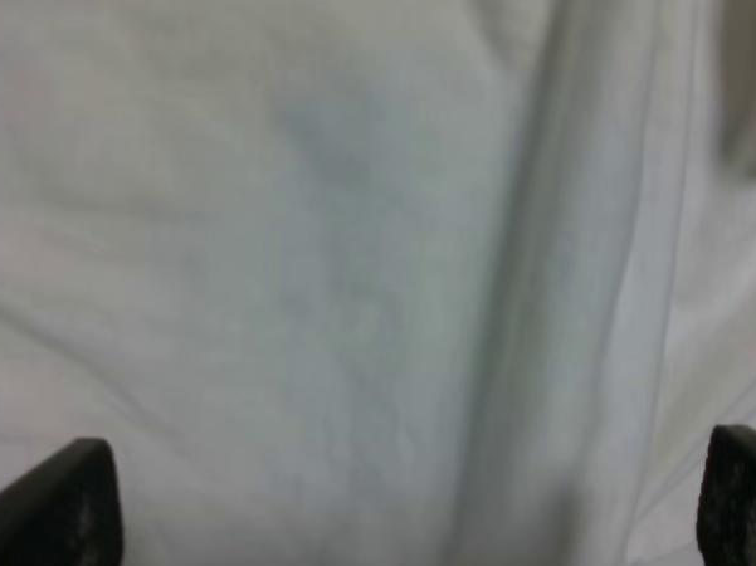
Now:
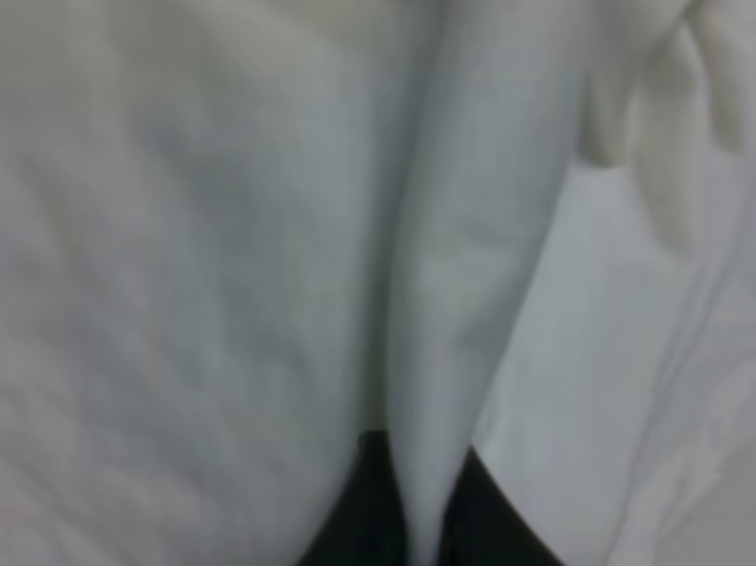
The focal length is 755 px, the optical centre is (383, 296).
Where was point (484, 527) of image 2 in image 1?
on the gripper
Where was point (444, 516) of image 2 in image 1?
on the gripper
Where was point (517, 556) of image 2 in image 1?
on the gripper
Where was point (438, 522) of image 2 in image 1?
on the gripper
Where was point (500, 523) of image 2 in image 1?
on the gripper
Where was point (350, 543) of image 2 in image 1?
on the gripper
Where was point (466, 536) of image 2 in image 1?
on the gripper
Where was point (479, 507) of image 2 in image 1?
on the gripper
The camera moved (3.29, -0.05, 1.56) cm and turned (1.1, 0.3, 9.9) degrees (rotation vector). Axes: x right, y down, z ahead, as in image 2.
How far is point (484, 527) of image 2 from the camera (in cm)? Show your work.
Same point in image 1: it moves with the camera, so can't triangulate
Depth ≈ 8.8 cm
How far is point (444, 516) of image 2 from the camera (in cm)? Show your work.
Same point in image 1: it moves with the camera, so can't triangulate
Depth ≈ 9.2 cm
